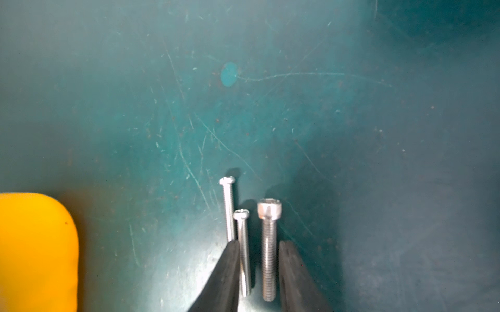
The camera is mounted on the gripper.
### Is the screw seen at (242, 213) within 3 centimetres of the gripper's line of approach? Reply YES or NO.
YES.

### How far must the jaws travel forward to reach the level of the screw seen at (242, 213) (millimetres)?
12 millimetres.

